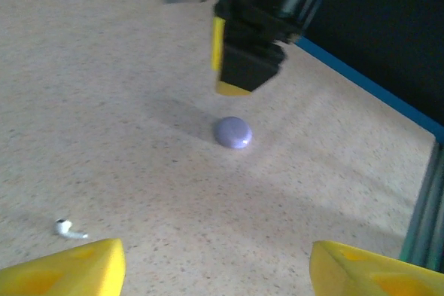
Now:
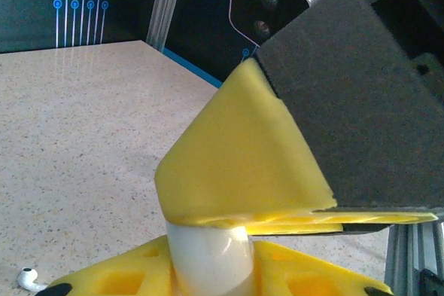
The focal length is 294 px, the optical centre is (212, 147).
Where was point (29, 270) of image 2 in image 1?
[62, 221]
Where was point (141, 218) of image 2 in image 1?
[163, 167]
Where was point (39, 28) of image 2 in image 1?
out of view
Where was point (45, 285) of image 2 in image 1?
[79, 232]
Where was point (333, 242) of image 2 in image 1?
[359, 186]
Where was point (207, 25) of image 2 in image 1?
out of view
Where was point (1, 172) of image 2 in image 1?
[29, 126]
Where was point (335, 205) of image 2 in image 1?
moved
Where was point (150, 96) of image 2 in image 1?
[171, 30]
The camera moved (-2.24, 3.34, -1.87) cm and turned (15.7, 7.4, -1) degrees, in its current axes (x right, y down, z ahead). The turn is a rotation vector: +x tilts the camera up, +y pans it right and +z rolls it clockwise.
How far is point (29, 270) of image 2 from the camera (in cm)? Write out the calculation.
Match in image 1: (62, 221)
Lens distortion: small
Without the rotation = (62, 221) rotated by (-15.7, -7.4, 1) degrees = (-15, 323)
Shift in y = 323 − 270 = 53 px
Pixels from centre = 323 − 147 = 176 px
Depth = (focal length × move down − pixels from centre × move ahead) / shift = (294 × 3.34 − 176 × (-1.87)) / 53 = (981.96 − (-329.12)) / 53 = 1311.08 / 53 = 24.7 cm
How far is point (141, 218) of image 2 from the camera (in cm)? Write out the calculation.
Match in image 1: (163, 167)
Lens distortion: small
Without the rotation = (163, 167) rotated by (-15.7, -7.4, 1) degrees = (117, 252)
Shift in y = 252 − 218 = 34 px
Pixels from centre = 252 − 147 = 105 px
Depth = (focal length × move down − pixels from centre × move ahead) / shift = (294 × 3.34 − 105 × (-1.87)) / 34 = (981.96 − (-196.35)) / 34 = 1178.31 / 34 = 34.7 cm
